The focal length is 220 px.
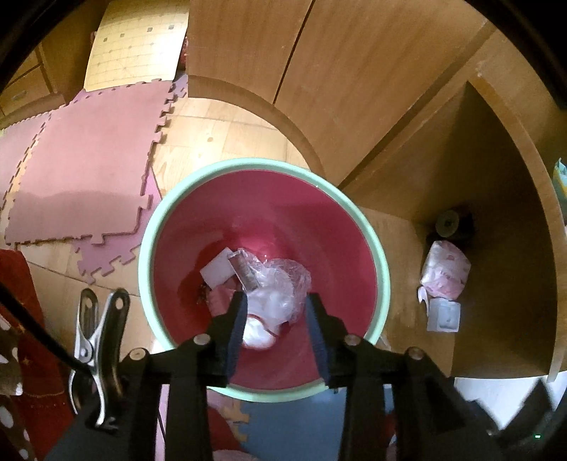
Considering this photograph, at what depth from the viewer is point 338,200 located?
232mm

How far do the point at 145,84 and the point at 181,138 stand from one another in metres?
0.319

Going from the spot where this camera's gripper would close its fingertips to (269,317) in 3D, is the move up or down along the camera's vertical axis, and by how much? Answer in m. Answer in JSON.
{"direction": "down", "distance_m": 0.095}

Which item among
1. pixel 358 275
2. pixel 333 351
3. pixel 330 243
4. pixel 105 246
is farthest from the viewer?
pixel 105 246

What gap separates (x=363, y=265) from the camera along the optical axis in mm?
232

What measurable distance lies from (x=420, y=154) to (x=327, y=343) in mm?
286

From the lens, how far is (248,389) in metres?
0.156

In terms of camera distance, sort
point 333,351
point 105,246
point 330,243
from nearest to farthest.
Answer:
1. point 333,351
2. point 330,243
3. point 105,246

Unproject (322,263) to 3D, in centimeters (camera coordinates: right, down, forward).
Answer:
(6.9, 3.3, 31.3)

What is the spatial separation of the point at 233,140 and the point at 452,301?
0.672 metres

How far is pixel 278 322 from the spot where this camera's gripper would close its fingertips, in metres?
0.251

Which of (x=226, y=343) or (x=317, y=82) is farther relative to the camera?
(x=317, y=82)

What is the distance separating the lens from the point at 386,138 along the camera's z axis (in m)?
0.241

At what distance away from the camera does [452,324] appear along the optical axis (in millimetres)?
354

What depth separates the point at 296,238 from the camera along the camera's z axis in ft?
1.116

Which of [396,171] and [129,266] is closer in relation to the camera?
[396,171]

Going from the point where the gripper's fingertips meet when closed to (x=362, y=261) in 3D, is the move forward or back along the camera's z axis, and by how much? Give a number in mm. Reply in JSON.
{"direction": "forward", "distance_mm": 103}

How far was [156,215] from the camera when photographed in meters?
0.166

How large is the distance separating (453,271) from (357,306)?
1.003 ft

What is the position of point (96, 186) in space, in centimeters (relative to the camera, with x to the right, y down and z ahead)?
(-42.0, -12.9, 37.5)

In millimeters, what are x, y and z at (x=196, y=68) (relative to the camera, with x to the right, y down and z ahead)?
(-210, -458, 416)

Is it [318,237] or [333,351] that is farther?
[318,237]

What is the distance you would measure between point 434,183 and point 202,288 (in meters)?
0.449

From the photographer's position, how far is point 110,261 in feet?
1.160

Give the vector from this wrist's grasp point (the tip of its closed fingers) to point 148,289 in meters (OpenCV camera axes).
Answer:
(-0.100, 0.004, 0.018)

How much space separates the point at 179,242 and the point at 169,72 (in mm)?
670

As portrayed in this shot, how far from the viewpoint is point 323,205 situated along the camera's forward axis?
0.250 meters
